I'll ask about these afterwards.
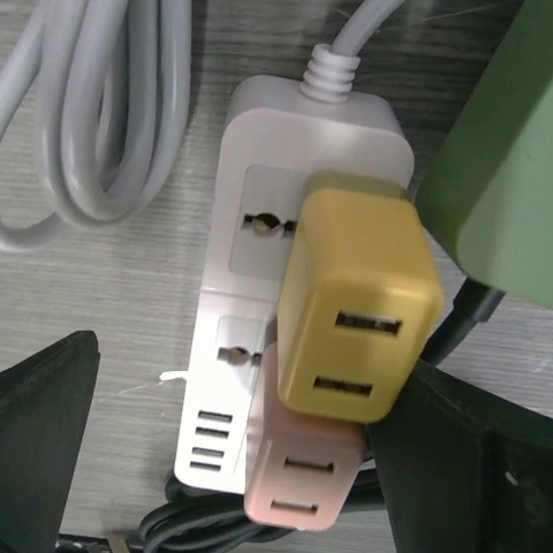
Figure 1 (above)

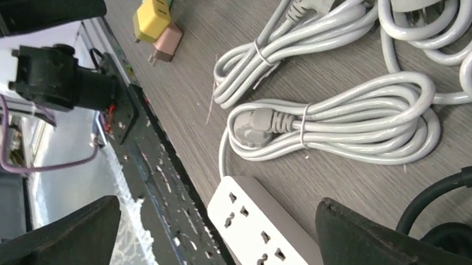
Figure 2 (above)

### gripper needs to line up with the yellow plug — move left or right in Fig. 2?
left

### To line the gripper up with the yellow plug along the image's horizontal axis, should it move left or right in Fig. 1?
right

